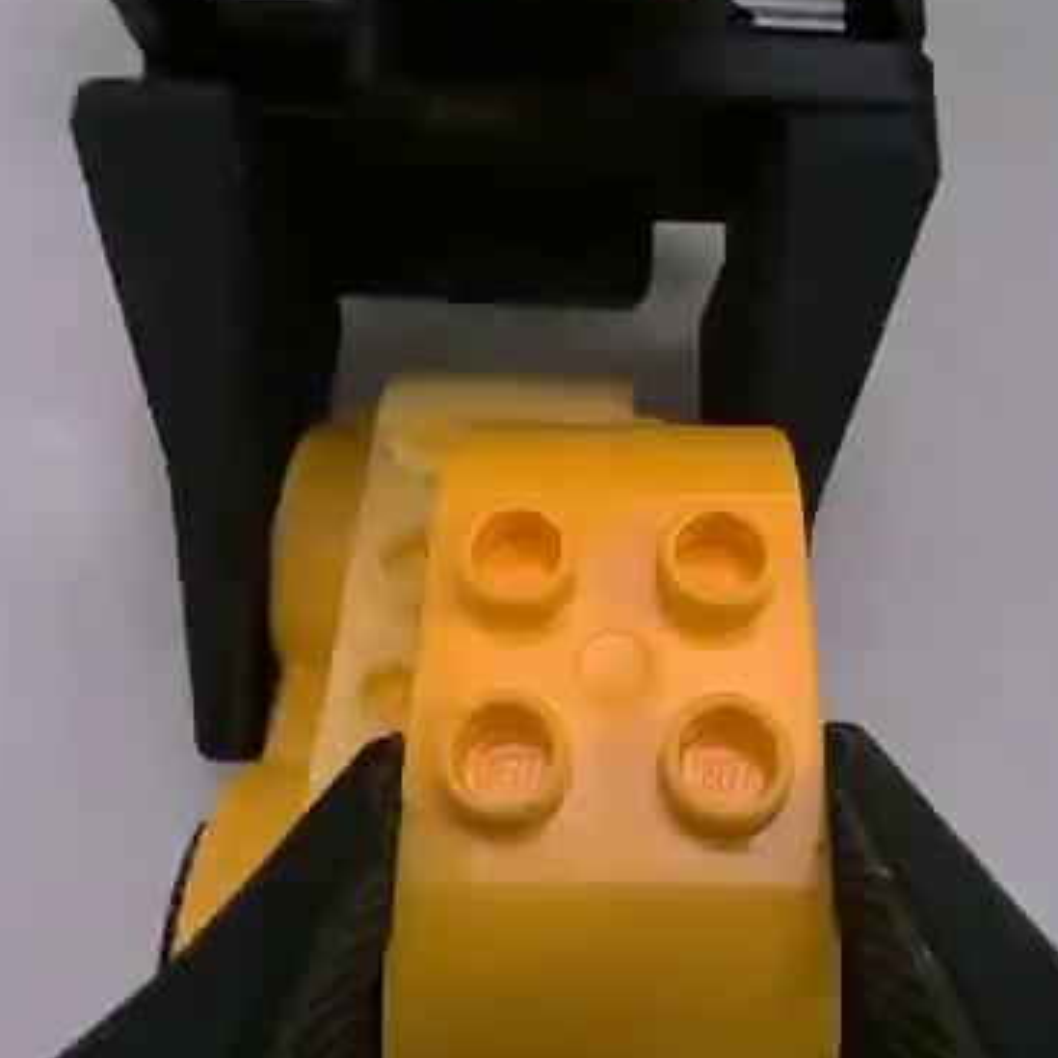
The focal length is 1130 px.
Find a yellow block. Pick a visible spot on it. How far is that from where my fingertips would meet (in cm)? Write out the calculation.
Where the fingertips would meet: pixel (617, 793), depth ≈ 9.5 cm
Yellow block: pixel (608, 871), depth ≈ 8.2 cm
Ahead = object depth - fingertip depth = 8.2 - 9.5 = -1.3 cm
Right of the fingertips ≈ -0.1 cm
Down from the fingertips ≈ 0.1 cm
Straight-line distance = √(ahead² + right² + down²) = √((-1.3)² + (-0.1)² + 0.1²) = 1.3 cm
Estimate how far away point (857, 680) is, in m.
0.166
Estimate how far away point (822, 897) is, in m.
0.081
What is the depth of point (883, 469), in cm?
19.1
